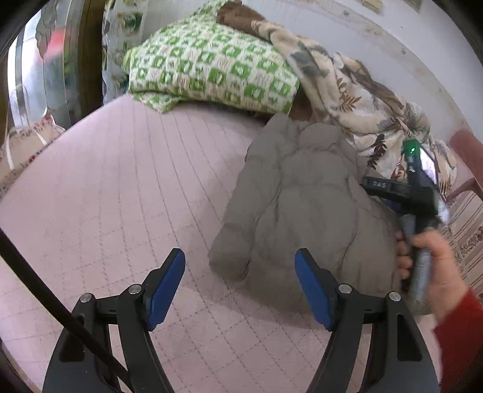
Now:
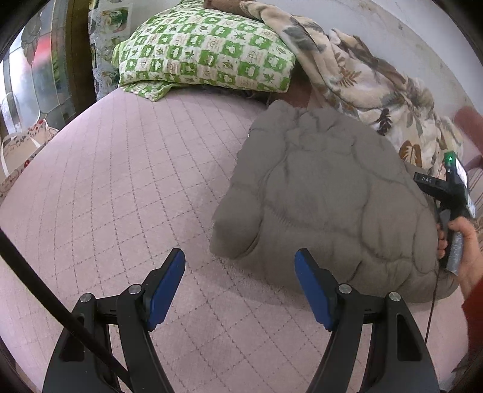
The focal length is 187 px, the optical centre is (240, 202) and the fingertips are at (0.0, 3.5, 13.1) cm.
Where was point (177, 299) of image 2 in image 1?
[179, 303]
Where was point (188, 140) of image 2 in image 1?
[192, 156]
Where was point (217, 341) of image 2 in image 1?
[214, 342]
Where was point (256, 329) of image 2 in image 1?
[249, 333]
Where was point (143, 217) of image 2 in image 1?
[150, 227]
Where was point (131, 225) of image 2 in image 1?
[139, 233]
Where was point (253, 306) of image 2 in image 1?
[247, 313]
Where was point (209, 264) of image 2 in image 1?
[208, 274]
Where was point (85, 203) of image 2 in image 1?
[93, 208]
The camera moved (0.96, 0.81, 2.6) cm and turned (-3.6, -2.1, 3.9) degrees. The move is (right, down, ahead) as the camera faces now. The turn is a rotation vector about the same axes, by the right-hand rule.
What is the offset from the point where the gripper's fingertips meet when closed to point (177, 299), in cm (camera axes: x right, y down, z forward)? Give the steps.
Match in image 1: (179, 303)
Lens distortion: large, but it mostly cancels out here
Corrected for the turn = (179, 303) rotated by (3.6, 2.1, -3.9) degrees = (195, 291)
Disparity in x = 195 − 177 = 18 px
Pixels from centre = 195 − 240 = -45 px
Depth = (focal length × move right − pixels from centre × move ahead) / disparity = (187 × 0.96 − (-45) × 2.6) / 18 = (179.52 − (-117)) / 18 = 296.52 / 18 = 16.5 cm
Right of the camera ≈ -6.4 cm
Down from the camera ≈ 9.9 cm
From the fingertips = (right, down, depth) − fingertips = (-6.4, 9.9, 16.5) − (0.0, 3.5, 13.1) = (-6.4, 6.4, 3.4) cm
Between the fingers? no
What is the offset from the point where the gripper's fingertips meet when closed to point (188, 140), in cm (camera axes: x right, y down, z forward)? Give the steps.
Match in image 1: (192, 156)
Lens distortion: small
Corrected for the turn = (192, 156) rotated by (3.6, 2.1, -3.9) degrees = (195, 147)
Disparity in x = 195 − 188 = 7 px, too small to triangulate
Estimated depth ≈ 31.8 cm
Right of the camera ≈ -9.6 cm
Down from the camera ≈ -11.4 cm
From the fingertips = (right, down, depth) − fingertips = (-9.6, -11.4, 31.8) − (0.0, 3.5, 13.1) = (-9.6, -14.9, 18.7) cm
Between the fingers? no
